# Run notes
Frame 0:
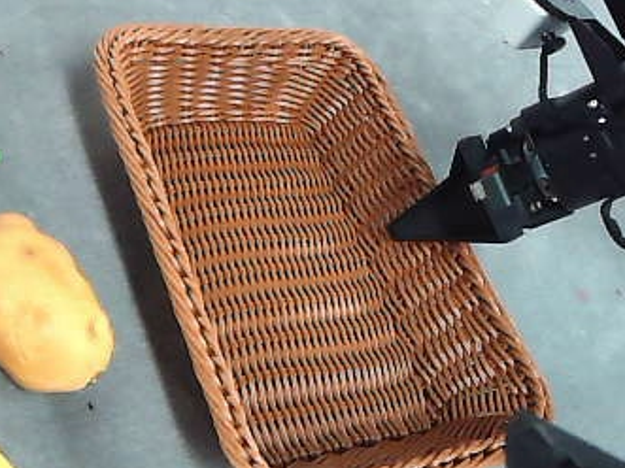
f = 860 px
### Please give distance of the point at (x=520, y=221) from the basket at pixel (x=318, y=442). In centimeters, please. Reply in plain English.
The segment joining the point at (x=520, y=221) and the basket at pixel (x=318, y=442) has a length of 15.9 centimeters.

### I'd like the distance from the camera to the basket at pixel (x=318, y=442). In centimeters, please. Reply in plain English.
From the lens, the basket at pixel (x=318, y=442) is about 46.0 centimeters away.

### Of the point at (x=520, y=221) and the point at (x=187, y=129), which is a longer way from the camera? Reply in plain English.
Between the point at (x=520, y=221) and the point at (x=187, y=129), the object deeper in the scene is the point at (x=187, y=129).

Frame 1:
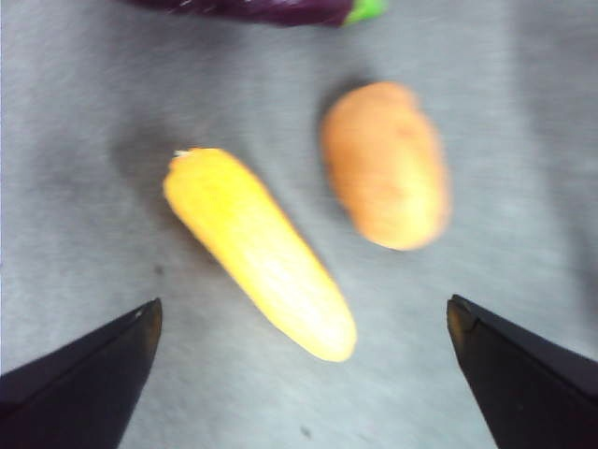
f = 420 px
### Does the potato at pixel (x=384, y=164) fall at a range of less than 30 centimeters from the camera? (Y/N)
Y

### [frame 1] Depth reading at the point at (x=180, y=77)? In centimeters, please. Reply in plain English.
The image puts the point at (x=180, y=77) at a depth of 24.1 centimeters.

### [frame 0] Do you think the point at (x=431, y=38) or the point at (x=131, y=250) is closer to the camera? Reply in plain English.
Between the point at (x=431, y=38) and the point at (x=131, y=250), the one closer to the camera is the point at (x=131, y=250).

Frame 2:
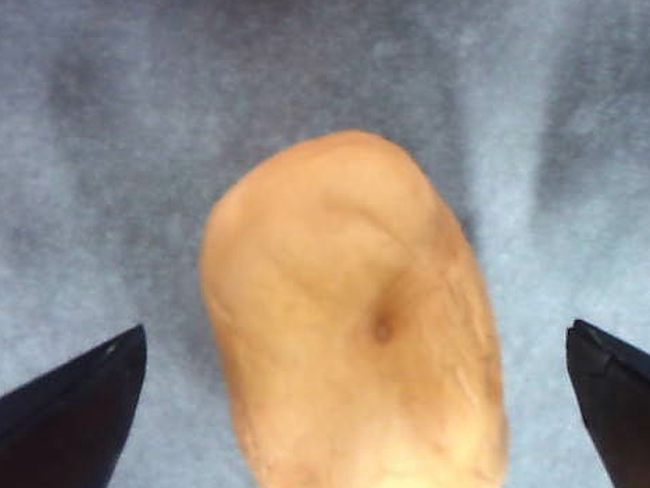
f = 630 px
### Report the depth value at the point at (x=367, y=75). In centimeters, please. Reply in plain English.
The z-distance from the camera to the point at (x=367, y=75) is 15.6 centimeters.

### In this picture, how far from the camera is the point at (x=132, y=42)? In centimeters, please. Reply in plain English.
From where the picture was taken, the point at (x=132, y=42) is about 15.0 centimeters away.

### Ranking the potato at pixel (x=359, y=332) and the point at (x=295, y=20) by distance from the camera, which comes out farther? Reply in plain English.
Comparing the potato at pixel (x=359, y=332) with the point at (x=295, y=20), the object at greater depth is the point at (x=295, y=20).

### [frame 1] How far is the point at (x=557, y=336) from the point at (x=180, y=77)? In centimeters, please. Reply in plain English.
The actual distance between the point at (x=557, y=336) and the point at (x=180, y=77) is close to 31.0 centimeters.

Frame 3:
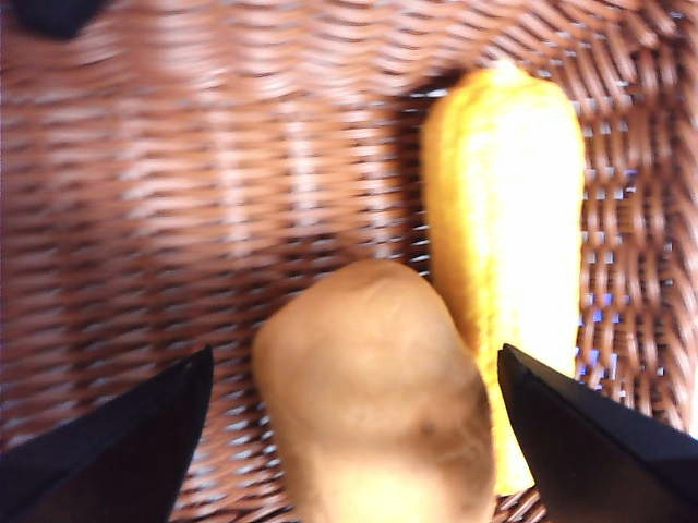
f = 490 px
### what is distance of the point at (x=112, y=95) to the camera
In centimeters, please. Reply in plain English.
Relative to the camera, the point at (x=112, y=95) sits at a depth of 13.7 centimeters.

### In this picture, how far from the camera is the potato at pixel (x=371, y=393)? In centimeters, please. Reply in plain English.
The distance between the lens and the potato at pixel (x=371, y=393) is 11.9 centimeters.

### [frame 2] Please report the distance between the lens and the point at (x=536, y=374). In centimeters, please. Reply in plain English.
Relative to the camera, the point at (x=536, y=374) sits at a depth of 17.8 centimeters.

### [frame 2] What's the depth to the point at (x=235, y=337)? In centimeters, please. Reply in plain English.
The point at (x=235, y=337) is at a depth of 12.2 centimeters.

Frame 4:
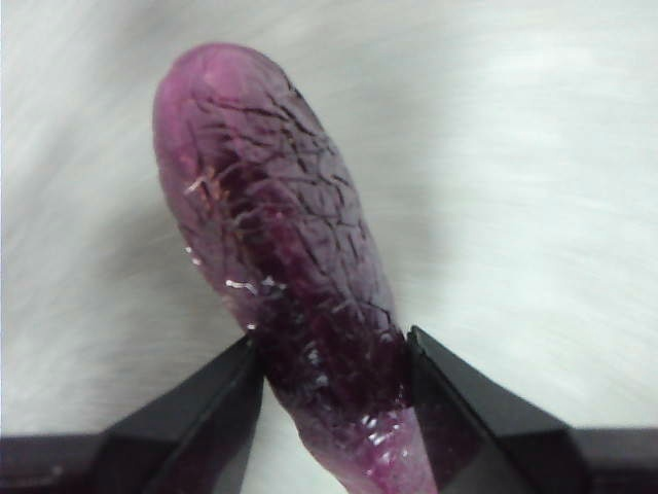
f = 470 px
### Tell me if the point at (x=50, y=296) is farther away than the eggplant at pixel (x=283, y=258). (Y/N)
Y

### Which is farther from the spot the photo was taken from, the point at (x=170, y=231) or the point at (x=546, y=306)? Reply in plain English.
Ranking the point at (x=170, y=231) and the point at (x=546, y=306) by depth, the farther comes out as the point at (x=546, y=306).

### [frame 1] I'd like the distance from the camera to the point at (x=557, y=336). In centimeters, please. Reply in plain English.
The distance from the camera to the point at (x=557, y=336) is 31.0 centimeters.

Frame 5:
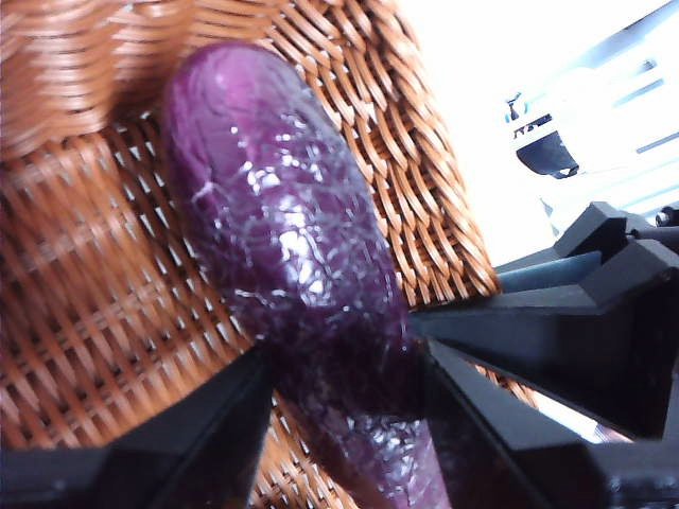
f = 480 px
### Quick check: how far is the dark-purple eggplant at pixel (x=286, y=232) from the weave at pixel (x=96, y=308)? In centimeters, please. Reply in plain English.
A string stretched from the dark-purple eggplant at pixel (x=286, y=232) to the weave at pixel (x=96, y=308) would measure 8.7 centimeters.

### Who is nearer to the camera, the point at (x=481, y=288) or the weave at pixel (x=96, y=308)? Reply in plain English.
Of the point at (x=481, y=288) and the weave at pixel (x=96, y=308), the lower depth value goes to the weave at pixel (x=96, y=308).

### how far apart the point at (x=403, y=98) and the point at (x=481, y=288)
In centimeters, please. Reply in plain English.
Between the point at (x=403, y=98) and the point at (x=481, y=288), the distance is 7.6 centimeters.

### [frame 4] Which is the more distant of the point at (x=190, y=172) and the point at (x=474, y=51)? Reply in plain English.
Of the two, the point at (x=190, y=172) and the point at (x=474, y=51), the farther is the point at (x=474, y=51).

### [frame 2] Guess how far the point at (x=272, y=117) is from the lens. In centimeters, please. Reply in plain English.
The camera is separated from the point at (x=272, y=117) by 15.6 centimeters.

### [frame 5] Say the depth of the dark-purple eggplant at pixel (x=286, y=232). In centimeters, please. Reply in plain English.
The dark-purple eggplant at pixel (x=286, y=232) is at a depth of 9.9 centimeters.

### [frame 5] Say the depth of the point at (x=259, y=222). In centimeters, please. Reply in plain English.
Seen from the camera, the point at (x=259, y=222) lies at a depth of 9.8 centimeters.

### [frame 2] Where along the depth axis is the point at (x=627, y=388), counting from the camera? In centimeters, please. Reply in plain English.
The scene depth at the point at (x=627, y=388) is 10.7 centimeters.

